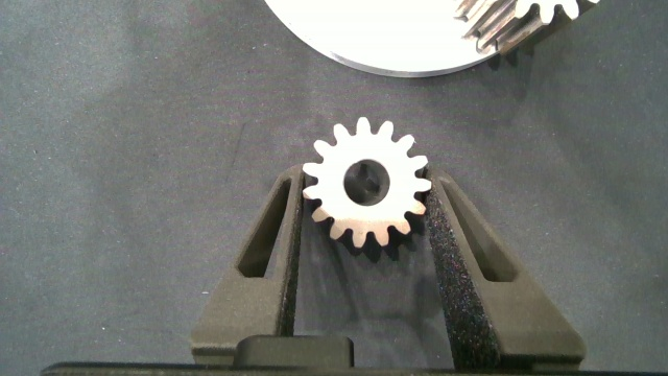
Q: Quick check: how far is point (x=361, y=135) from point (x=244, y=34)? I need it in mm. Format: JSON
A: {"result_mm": 65}
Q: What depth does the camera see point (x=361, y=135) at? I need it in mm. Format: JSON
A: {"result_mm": 115}
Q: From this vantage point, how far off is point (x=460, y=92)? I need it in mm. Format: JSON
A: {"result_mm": 138}
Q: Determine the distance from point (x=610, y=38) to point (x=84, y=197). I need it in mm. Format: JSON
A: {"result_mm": 225}
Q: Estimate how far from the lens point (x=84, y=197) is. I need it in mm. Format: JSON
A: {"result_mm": 132}
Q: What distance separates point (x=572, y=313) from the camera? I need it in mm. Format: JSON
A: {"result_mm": 142}
